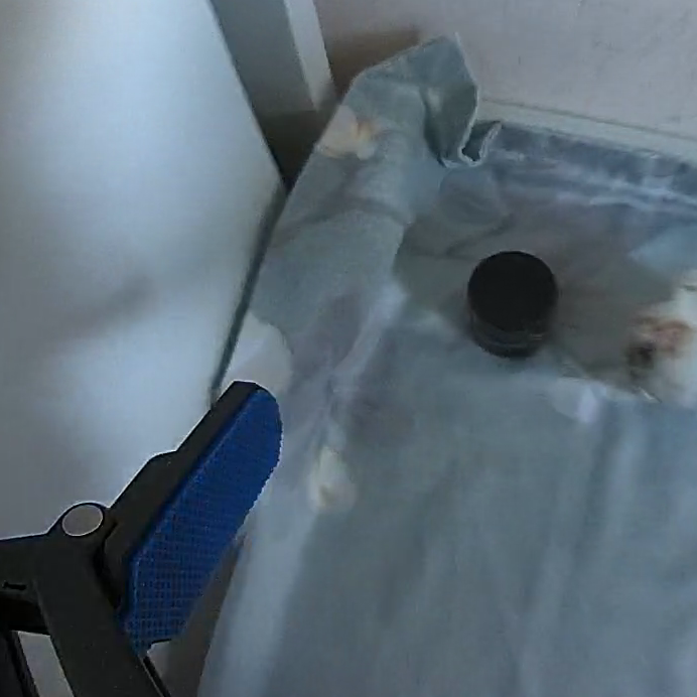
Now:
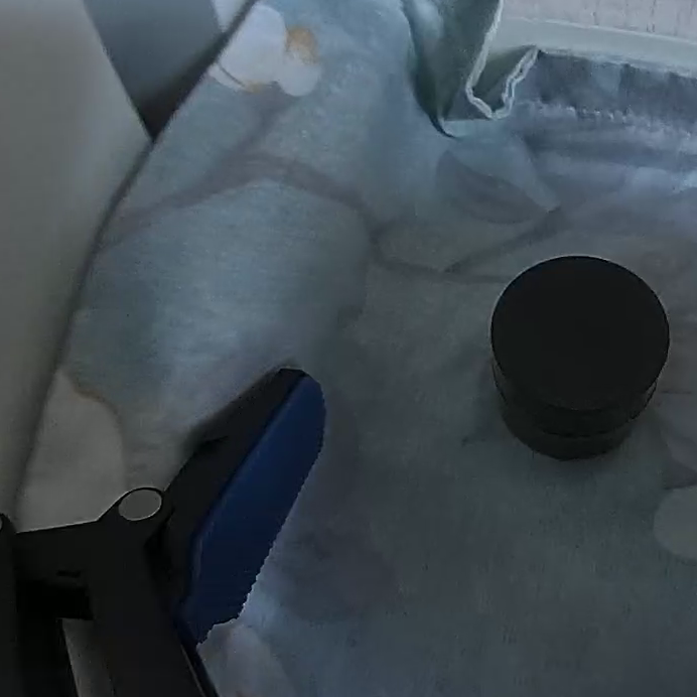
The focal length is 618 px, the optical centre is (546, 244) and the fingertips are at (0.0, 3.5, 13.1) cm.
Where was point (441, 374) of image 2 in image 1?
[440, 308]
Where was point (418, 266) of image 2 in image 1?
[429, 249]
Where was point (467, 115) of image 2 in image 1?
[459, 161]
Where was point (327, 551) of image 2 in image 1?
[376, 406]
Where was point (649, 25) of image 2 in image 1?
[567, 110]
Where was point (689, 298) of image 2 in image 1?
[582, 273]
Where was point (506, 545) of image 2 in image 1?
[472, 406]
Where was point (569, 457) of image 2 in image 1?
[508, 357]
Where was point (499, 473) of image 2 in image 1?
[469, 365]
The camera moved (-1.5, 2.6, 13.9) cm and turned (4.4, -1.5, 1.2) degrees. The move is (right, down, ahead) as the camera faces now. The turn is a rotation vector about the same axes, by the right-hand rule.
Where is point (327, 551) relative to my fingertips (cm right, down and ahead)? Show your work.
In image 1: (376, 406)
Lens distortion: too large to triangulate
Depth by eye ≈ 13.7 cm
Right of the camera ≈ -5.6 cm
Down from the camera ≈ 7.9 cm
Offset = (right, down, depth) − fingertips = (-5.6, 7.9, 13.7) − (0.0, 3.5, 13.1) = (-5.6, 4.4, 0.6) cm
Between the fingers? no
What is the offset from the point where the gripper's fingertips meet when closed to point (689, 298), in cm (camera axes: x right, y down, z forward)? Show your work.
In image 1: (582, 273)
Lens distortion: small
Without the rotation = (582, 273) rotated by (-4.4, 1.5, -1.2) degrees = (600, 320)
Parallax in x = 600 − 689 = -89 px
Pixels from centre = 600 − 546 = 54 px
Depth = (focal length × move right − pixels from centre × move ahead) / parallax = (618 × (-1.5) − 54 × 13.9) / (-89) = (-927 − 750.6) / (-89) = -1677.6 / (-89) = 18.8 cm
Right of the camera = (x − centre x) × depth / focal length = (689 − 546) × 18.8 / 618 = 4.4 cm
Down from the camera = (y − centre y) × depth / focal length = (298 − 244) × 18.8 / 618 = 1.6 cm
Offset = (right, down, depth) − fingertips = (4.4, 1.6, 18.8) − (0.0, 3.5, 13.1) = (4.4, -1.9, 5.7) cm
Between the fingers? no
